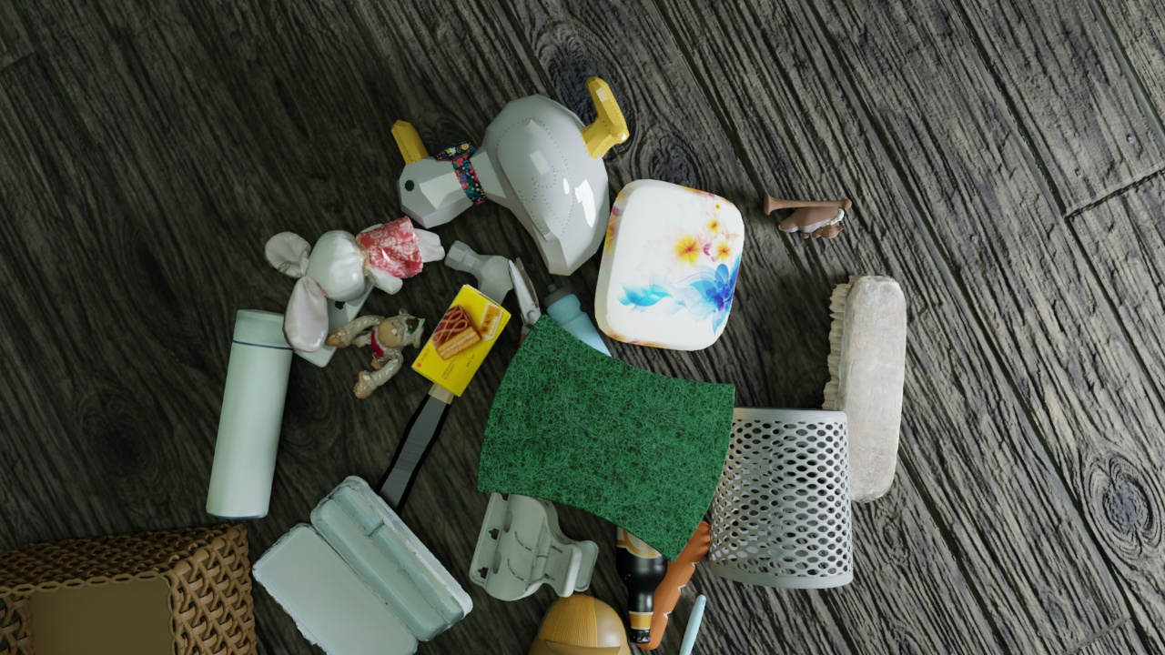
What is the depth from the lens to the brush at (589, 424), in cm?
89.9
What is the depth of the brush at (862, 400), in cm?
99.6
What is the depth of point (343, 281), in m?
0.888
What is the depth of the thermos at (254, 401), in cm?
93.6
